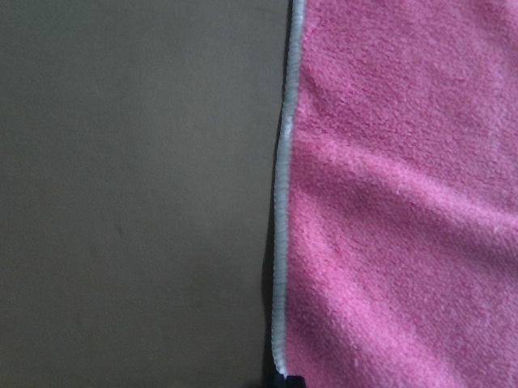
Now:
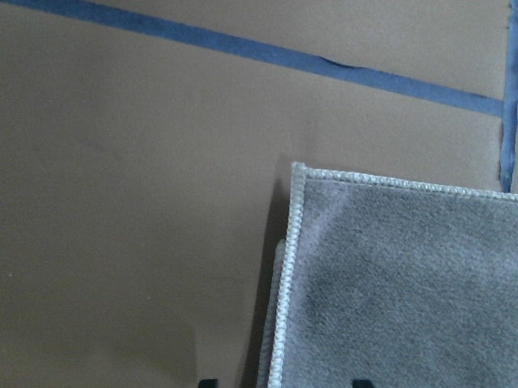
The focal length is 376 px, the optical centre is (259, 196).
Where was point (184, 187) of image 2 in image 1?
out of view
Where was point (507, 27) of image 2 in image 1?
out of view
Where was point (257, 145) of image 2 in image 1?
out of view
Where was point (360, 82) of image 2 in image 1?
out of view
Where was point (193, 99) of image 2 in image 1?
out of view
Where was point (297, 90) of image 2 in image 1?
out of view
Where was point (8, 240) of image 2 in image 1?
out of view
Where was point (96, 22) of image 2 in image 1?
out of view
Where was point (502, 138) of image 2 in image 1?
out of view
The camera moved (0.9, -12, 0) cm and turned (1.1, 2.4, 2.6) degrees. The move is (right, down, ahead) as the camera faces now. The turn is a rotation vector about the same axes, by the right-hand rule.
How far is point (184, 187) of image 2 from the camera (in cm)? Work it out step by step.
Same point in image 1: out of view, so can't triangulate
Depth by eye ≈ 17.8 cm
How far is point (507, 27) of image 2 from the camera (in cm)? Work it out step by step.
Same point in image 1: out of view, so can't triangulate
Depth by eye ≈ 21.8 cm
